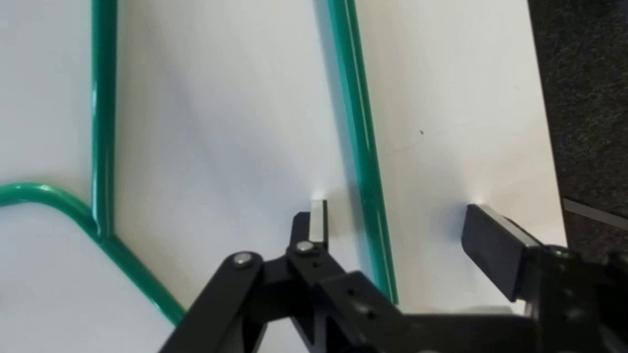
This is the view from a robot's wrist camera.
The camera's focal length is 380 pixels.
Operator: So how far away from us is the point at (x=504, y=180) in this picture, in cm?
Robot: Around 15.1 centimetres.
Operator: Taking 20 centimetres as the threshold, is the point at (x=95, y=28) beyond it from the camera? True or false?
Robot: False.
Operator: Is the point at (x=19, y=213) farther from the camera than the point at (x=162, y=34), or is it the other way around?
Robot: Farther: the point at (x=19, y=213)
